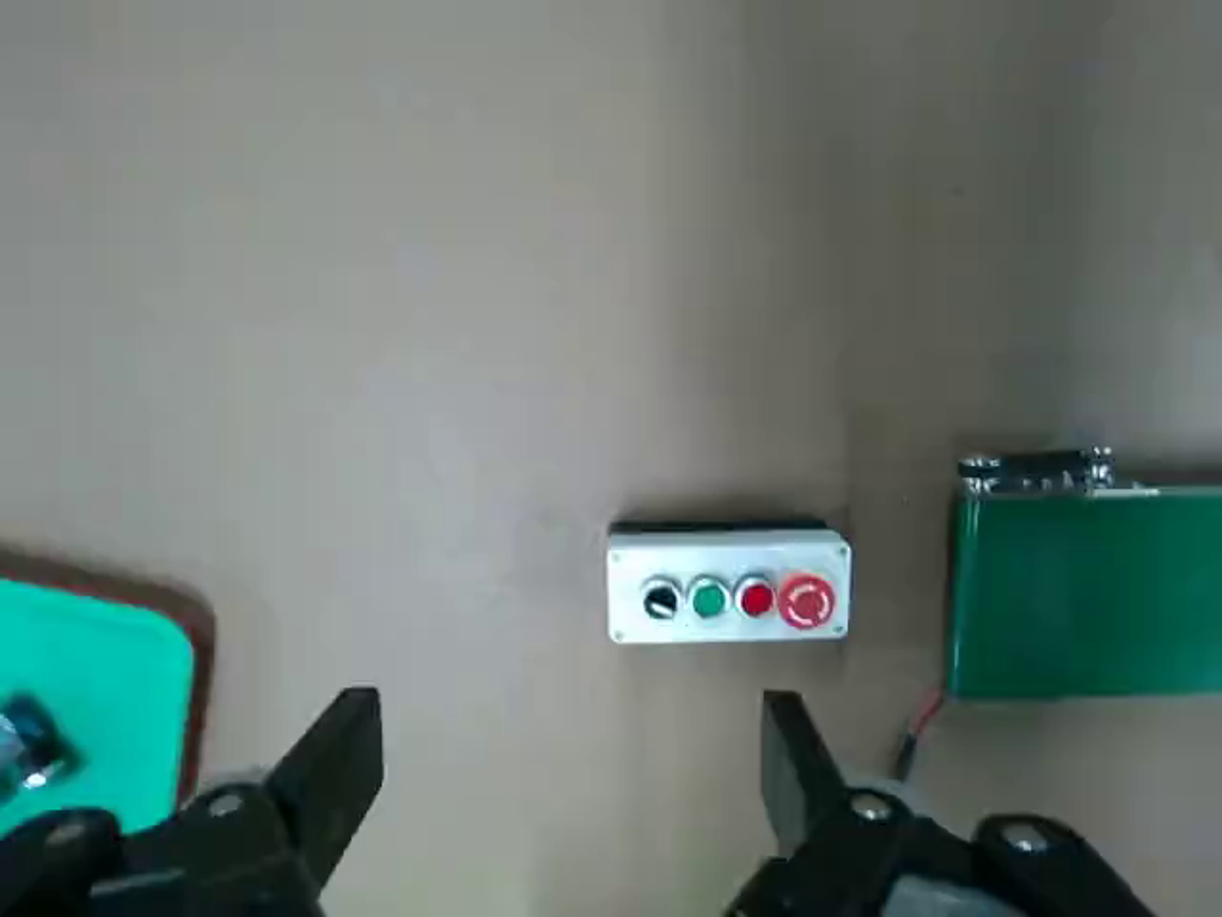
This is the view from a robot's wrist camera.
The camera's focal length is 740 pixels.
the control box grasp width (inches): 3
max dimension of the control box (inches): 7
